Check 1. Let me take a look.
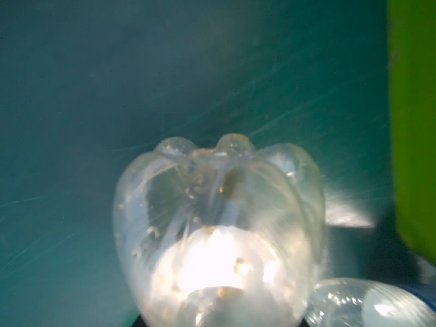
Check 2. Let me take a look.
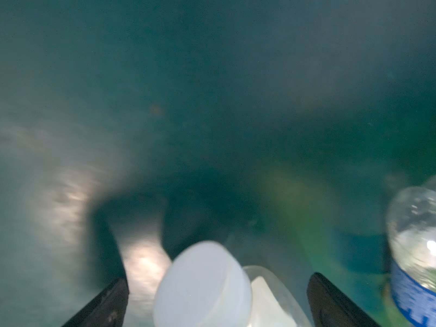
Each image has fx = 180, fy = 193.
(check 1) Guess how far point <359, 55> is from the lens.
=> Approximately 94 mm
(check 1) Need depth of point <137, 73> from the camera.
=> Approximately 97 mm
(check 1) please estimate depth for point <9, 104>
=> Approximately 100 mm
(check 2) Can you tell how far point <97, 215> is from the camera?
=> Approximately 79 mm
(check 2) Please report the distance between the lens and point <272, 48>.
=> Approximately 84 mm
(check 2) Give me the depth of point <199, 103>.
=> Approximately 81 mm
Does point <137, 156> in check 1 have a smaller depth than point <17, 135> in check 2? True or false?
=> False
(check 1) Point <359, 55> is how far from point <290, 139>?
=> Approximately 47 mm
